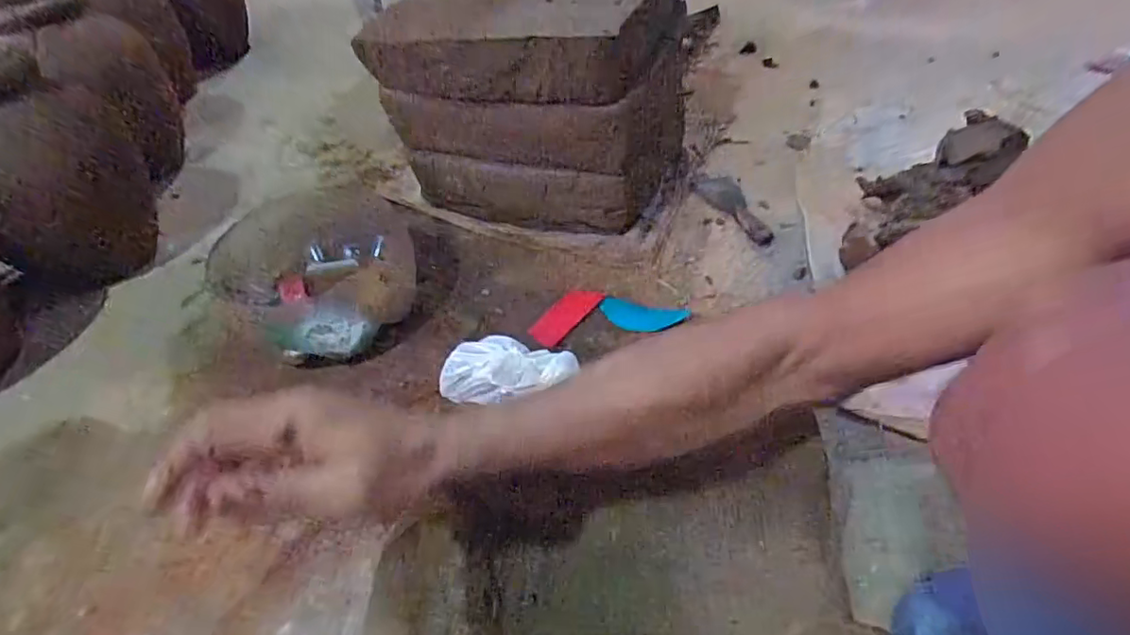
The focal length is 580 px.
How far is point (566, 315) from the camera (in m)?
0.773
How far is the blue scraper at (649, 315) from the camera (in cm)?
75.7
